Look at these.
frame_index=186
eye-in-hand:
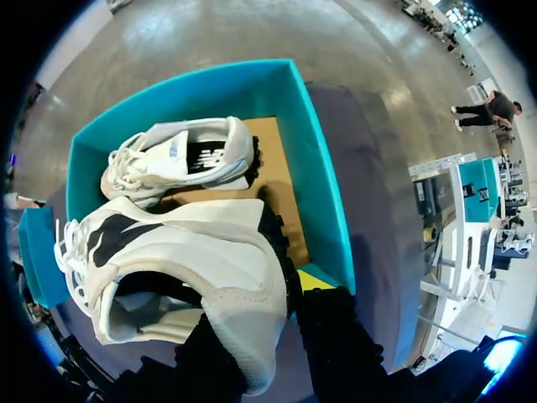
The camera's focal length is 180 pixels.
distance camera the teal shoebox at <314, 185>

Approximately 20.8 cm.

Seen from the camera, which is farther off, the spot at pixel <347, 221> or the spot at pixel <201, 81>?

The spot at pixel <347, 221>.

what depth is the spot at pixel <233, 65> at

Approximately 15.5 cm.

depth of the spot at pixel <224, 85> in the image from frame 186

Approximately 18.4 cm.

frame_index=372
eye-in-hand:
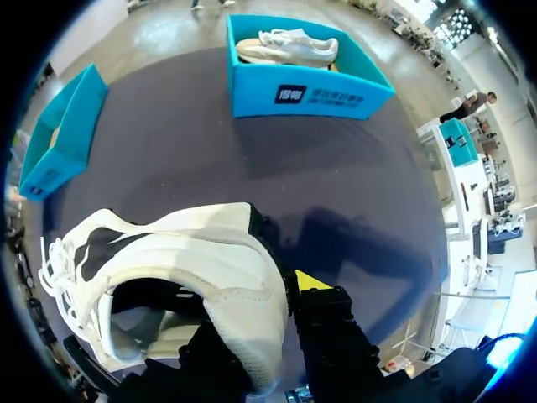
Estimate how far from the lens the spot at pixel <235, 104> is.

Approximately 29.0 cm.

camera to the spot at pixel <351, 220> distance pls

Approximately 35.5 cm.

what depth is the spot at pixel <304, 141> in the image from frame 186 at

Approximately 20.3 cm.

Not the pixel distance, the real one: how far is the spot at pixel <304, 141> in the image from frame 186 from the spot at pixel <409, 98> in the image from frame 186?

Approximately 232.5 cm.

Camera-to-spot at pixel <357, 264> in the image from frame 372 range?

Approximately 34.1 cm.

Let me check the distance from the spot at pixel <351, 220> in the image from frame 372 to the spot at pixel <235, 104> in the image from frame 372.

Approximately 33.4 cm.

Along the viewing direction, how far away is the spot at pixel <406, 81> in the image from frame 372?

Approximately 52.3 cm.

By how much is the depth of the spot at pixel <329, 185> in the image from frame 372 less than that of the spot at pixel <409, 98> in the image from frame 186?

105.9 cm.

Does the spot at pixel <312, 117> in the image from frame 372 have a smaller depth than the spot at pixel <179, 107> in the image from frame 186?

No.

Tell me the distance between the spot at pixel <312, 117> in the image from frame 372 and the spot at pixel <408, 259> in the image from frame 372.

Approximately 45.5 cm.

